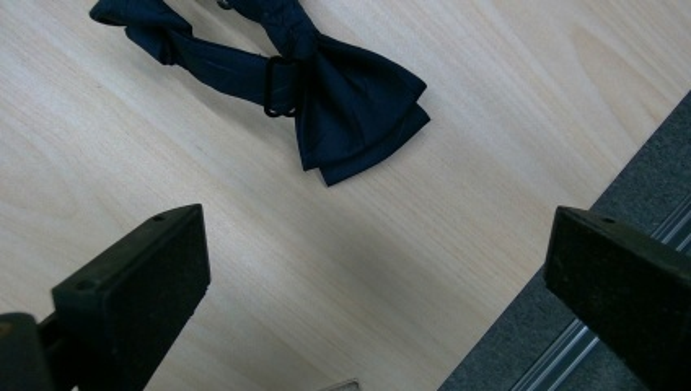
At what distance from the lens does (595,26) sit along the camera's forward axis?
0.507 ft

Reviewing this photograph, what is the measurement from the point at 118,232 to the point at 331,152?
0.094 meters

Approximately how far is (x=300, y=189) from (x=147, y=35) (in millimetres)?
79

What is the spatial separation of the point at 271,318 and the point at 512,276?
0.110 meters

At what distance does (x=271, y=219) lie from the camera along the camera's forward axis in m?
0.150

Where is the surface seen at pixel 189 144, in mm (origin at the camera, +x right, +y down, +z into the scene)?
(-64, -21, 145)

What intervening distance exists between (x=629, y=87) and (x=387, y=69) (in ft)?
0.372

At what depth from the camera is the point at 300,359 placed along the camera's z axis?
0.157 m

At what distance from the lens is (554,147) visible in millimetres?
158

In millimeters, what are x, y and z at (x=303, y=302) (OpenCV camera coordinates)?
(-18, 47, 155)

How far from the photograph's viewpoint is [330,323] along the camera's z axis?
0.157 meters

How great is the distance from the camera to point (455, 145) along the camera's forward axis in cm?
15.4

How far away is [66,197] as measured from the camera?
0.143m

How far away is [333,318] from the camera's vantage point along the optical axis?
156 millimetres

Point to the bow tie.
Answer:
(326,98)
